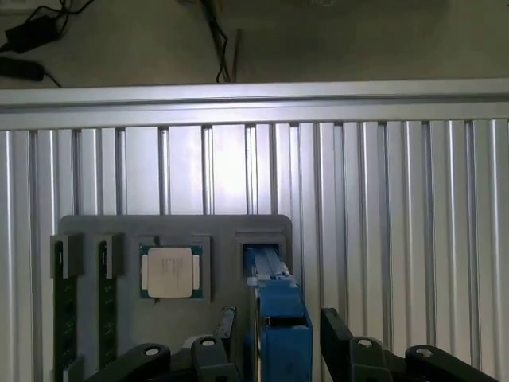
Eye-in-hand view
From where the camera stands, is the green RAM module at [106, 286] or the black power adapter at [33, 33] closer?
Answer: The green RAM module
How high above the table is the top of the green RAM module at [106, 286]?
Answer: Approximately 2.9 cm
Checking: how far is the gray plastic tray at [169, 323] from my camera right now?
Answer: Approximately 27.3 cm
